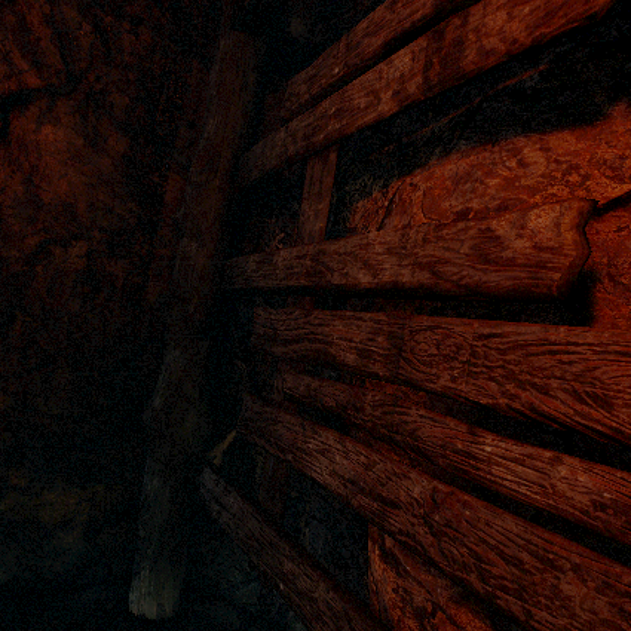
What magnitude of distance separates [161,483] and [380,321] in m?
2.11

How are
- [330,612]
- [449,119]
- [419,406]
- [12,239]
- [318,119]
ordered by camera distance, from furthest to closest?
[12,239] → [318,119] → [449,119] → [330,612] → [419,406]

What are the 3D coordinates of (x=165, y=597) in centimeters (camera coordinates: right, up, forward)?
(-99, -185, 303)

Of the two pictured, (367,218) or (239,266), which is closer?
(367,218)

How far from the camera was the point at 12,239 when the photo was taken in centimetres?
291

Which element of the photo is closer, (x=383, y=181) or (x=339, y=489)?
(x=339, y=489)

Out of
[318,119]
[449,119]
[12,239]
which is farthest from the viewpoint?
[12,239]

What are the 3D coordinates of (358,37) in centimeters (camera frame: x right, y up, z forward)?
(18, 122, 213)

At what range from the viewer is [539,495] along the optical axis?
1.15 meters

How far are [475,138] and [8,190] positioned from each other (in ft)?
8.79

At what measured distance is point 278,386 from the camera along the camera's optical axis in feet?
8.00

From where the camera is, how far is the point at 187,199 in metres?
3.14

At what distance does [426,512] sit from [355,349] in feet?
2.13

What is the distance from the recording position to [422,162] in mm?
2134

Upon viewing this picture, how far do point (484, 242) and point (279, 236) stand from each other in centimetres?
203

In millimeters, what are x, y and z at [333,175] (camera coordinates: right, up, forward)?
(82, 676, 2333)

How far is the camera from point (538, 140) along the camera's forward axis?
1637 millimetres

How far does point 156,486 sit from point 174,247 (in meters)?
1.65

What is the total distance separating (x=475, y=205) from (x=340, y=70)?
997 mm

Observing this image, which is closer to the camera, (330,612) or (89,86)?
(330,612)

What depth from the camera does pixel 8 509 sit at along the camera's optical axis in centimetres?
296

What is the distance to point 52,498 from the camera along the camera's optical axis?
3.12 metres

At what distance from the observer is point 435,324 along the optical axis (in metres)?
1.50
